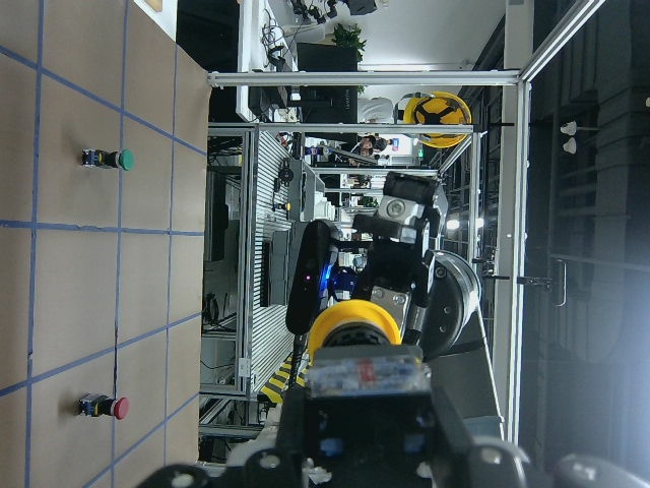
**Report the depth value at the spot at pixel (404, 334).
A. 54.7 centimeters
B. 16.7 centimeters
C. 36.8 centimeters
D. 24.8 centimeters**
D.

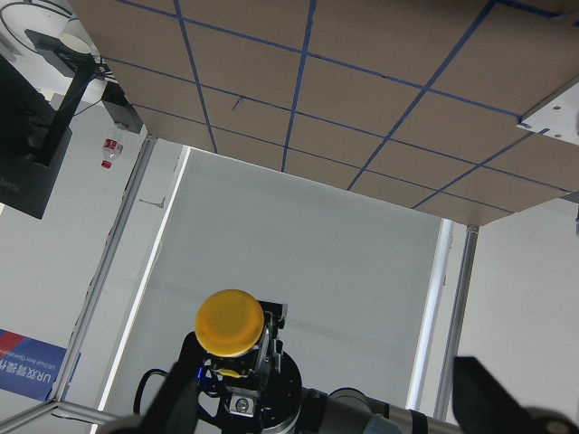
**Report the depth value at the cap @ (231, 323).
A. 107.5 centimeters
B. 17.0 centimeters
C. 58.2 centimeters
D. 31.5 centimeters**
D.

